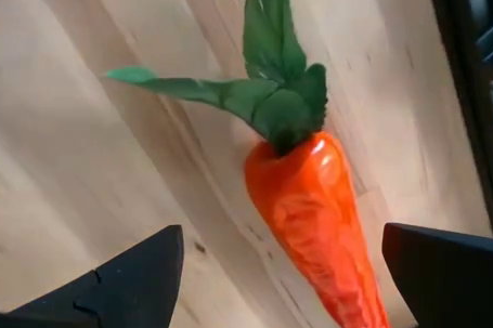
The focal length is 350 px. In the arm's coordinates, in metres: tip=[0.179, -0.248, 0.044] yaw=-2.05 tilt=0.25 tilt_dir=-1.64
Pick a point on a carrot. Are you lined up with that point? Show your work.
Carrot: at (316, 217)
Going straight down, the gripper lands at: (265, 211)
Gap right in the image: about 0.018 m
Gap up in the image: about -0.001 m
Image right, in the arm's axes = (cos(yaw), sin(yaw)) = (cos(-2.05), sin(-2.05)) = (-0.461, -0.887)
Image up, in the arm's axes = (-sin(yaw), cos(yaw)) = (0.887, -0.461)
Move = gap right * image right + gap up * image up = 0.018 * (-0.461, -0.887) + (-0.001) * (0.887, -0.461) = (-0.009, -0.016) m
Target = tip + move = (0.179, -0.248) + (-0.009, -0.016) = (0.170, -0.264) m
Distance to move = sqrt((-0.009)^2 + (-0.016)^2) = 0.018 m
Lined up (within 0.02 m)? 0.018 < 0.02, so yes
